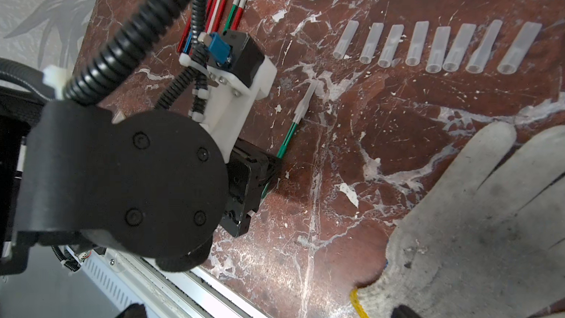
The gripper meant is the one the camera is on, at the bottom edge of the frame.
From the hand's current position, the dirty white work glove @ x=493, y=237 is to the right.
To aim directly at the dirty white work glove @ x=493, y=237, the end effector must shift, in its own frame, down.
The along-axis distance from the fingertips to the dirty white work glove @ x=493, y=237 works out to 94 millimetres.
